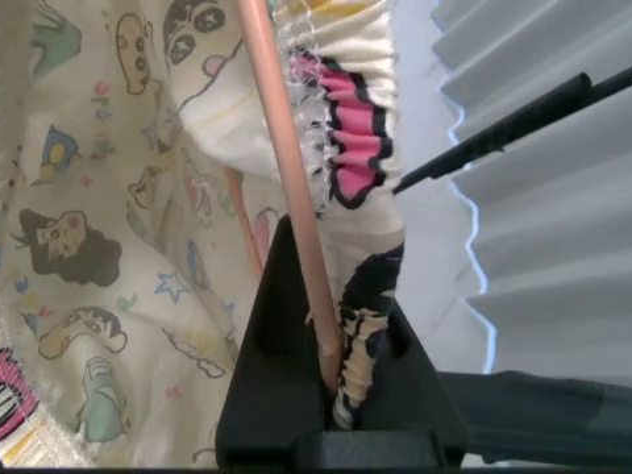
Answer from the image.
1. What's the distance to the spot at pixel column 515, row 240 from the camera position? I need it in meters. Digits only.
1.33
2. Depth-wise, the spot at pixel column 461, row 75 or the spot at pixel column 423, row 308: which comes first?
spot at pixel column 423, row 308
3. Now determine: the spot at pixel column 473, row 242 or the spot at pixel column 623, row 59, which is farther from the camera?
spot at pixel column 473, row 242
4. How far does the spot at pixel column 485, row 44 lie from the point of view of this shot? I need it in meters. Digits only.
1.47
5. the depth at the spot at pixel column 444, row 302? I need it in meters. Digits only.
1.35
